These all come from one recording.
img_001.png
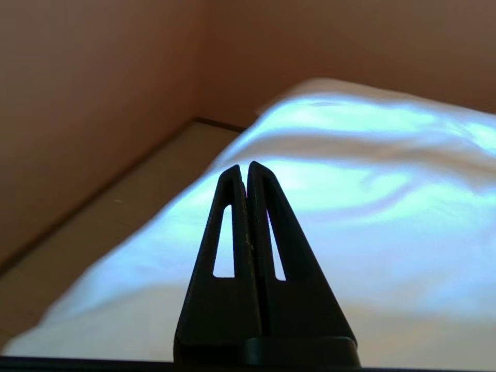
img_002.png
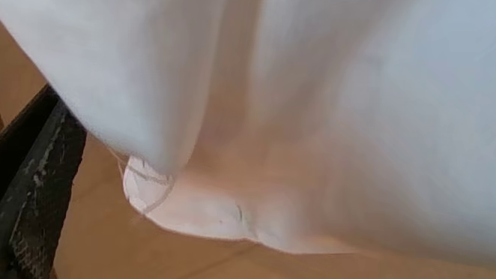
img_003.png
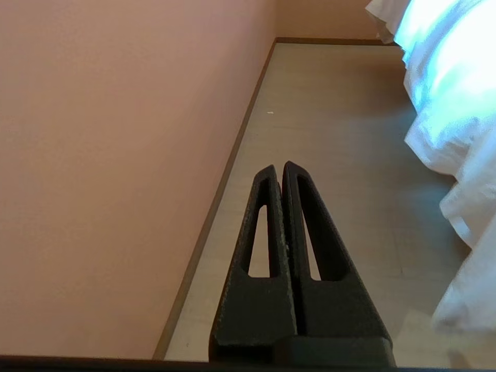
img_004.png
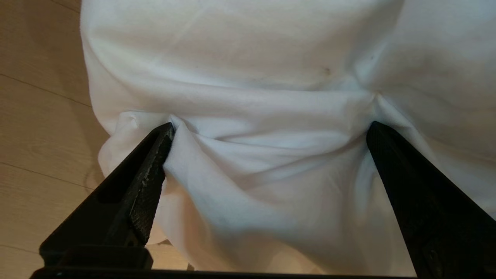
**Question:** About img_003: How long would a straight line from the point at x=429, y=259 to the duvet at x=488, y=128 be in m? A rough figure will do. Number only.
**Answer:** 0.5

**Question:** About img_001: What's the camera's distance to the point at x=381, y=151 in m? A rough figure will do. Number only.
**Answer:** 0.9

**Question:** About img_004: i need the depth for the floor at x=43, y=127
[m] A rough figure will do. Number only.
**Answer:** 0.6

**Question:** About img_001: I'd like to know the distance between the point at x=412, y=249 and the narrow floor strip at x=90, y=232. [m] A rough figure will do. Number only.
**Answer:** 1.2

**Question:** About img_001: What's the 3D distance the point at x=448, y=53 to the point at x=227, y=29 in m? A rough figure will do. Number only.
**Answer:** 1.4

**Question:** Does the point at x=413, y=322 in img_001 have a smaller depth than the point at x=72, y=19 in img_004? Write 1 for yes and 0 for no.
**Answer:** 1

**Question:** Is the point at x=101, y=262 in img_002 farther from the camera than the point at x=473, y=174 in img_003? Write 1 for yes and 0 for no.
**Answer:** 1

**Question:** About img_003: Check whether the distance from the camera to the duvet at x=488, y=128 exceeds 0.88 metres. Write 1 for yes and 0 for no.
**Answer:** 0

